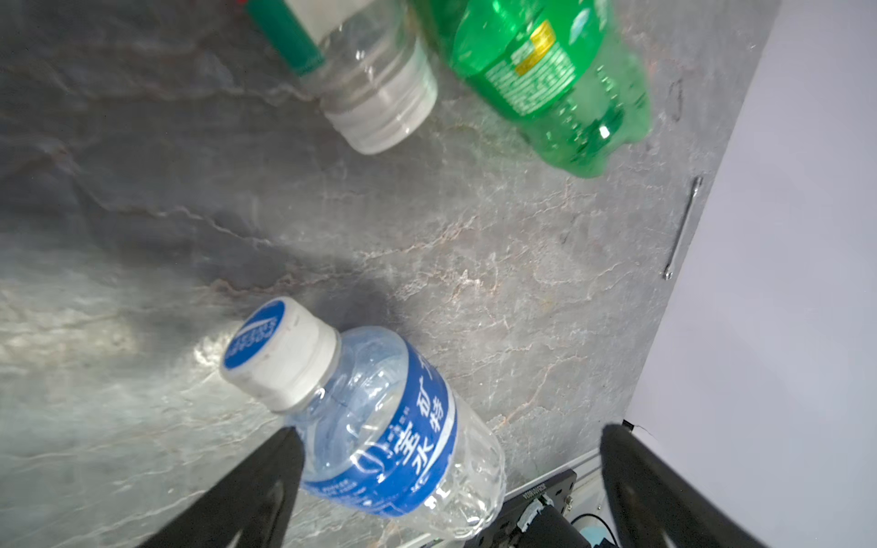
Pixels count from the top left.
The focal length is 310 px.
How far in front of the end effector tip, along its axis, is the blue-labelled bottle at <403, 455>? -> roughly 0.8 cm
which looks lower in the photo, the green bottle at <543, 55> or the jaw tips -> the jaw tips
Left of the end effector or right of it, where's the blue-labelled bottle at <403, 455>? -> left
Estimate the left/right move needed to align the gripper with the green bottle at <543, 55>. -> 3.8 cm to the right
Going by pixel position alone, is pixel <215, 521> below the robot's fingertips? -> yes
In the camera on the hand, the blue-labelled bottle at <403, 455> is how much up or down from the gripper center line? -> 1.7 cm down
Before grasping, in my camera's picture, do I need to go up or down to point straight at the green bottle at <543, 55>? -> up
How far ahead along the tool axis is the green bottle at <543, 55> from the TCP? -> roughly 7.6 cm
